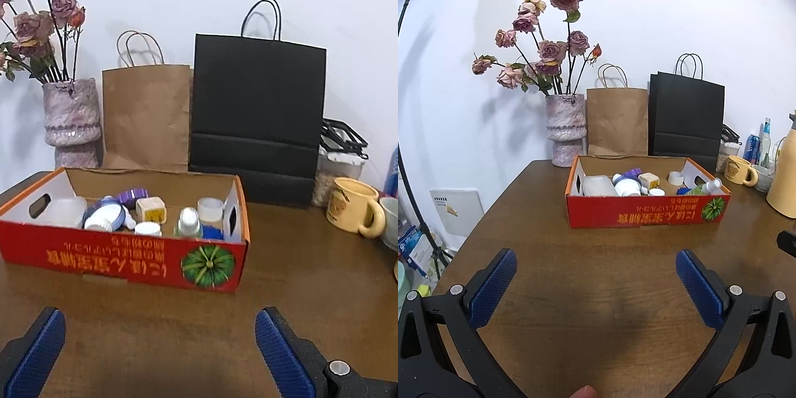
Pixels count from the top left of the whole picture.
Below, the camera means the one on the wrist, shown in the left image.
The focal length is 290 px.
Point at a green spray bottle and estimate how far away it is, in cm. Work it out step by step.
Location: (189, 224)
Opposite edges: (189, 207), (189, 237)
Apparent size = 237 - 207 = 30 px
True size ~ 3.1 cm
Distance = focal length * true size / apparent size = 290 * 3.1 / 30 = 30.0 cm
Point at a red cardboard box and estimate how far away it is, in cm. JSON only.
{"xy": [117, 257], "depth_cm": 32.6}
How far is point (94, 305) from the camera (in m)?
0.307
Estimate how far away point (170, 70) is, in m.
0.535
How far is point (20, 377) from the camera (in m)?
0.069
